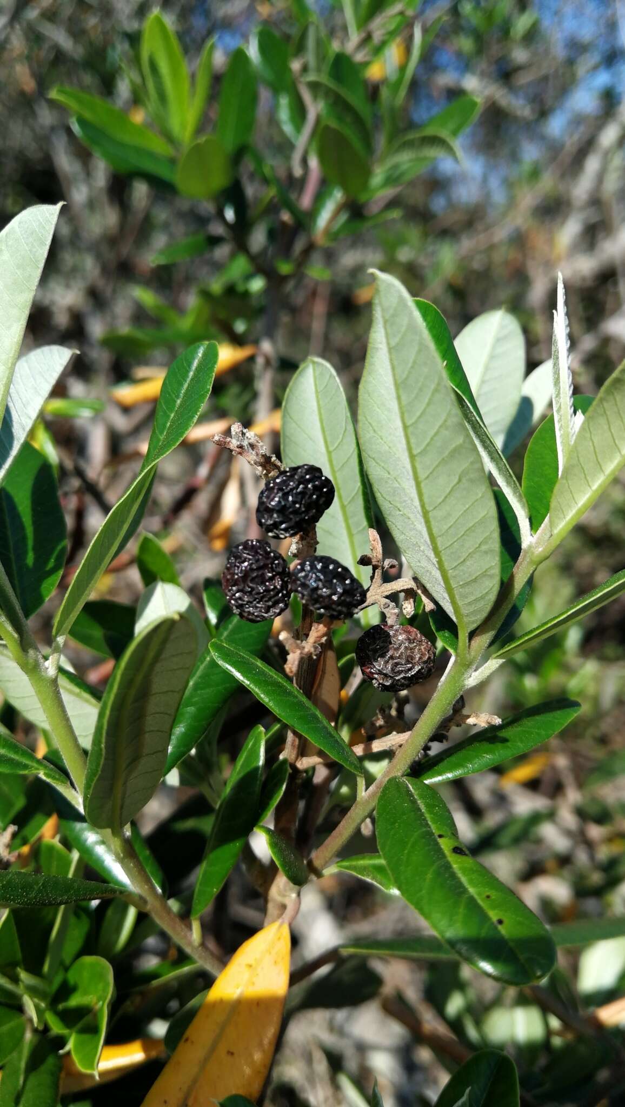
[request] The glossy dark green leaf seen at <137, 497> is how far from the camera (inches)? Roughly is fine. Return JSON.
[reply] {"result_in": 6}
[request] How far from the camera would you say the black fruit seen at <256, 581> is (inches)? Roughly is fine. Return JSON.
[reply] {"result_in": 6}
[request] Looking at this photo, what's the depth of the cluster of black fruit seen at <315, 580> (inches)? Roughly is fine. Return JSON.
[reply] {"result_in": 6}
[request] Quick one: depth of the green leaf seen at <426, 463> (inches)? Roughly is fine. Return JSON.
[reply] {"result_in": 5}
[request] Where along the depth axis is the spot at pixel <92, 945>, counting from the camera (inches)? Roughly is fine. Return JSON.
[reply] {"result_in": 8}
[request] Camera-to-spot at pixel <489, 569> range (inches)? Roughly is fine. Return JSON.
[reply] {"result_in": 6}
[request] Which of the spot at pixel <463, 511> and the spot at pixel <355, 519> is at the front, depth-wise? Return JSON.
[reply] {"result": "spot at pixel <463, 511>"}
